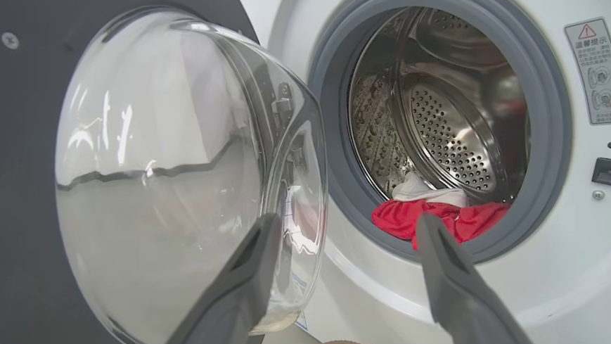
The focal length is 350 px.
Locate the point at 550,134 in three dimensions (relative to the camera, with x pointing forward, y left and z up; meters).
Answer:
(0.278, -0.208, 0.032)

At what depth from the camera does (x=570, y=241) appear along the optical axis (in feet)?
0.953

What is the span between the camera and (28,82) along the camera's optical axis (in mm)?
175

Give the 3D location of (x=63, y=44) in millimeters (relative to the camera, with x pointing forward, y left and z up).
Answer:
(193, 126, 66)

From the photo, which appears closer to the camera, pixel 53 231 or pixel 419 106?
pixel 53 231

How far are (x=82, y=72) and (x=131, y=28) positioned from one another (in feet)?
0.166

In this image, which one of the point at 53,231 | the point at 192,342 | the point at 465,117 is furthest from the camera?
the point at 465,117

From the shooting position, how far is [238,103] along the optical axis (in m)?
0.295

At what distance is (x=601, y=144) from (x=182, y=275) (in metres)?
0.331

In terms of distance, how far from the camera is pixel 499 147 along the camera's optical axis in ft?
2.115

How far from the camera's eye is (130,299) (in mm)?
214

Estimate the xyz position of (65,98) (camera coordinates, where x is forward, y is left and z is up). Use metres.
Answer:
(0.192, 0.125, 0.038)

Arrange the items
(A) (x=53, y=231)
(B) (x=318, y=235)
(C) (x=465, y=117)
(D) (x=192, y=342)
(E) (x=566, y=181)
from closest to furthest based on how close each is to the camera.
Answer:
1. (D) (x=192, y=342)
2. (A) (x=53, y=231)
3. (E) (x=566, y=181)
4. (B) (x=318, y=235)
5. (C) (x=465, y=117)

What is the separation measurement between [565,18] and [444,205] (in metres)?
0.285

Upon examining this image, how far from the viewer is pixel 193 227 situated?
23.9 cm

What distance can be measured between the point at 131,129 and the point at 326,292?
1.526 feet

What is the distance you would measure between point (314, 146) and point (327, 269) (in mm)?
275

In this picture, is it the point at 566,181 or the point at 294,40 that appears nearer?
the point at 566,181

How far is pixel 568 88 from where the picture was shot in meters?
0.263

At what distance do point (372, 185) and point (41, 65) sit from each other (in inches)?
17.62

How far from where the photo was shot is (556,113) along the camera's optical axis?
272mm

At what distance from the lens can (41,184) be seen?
0.176 metres

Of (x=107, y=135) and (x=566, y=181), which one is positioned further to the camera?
(x=566, y=181)
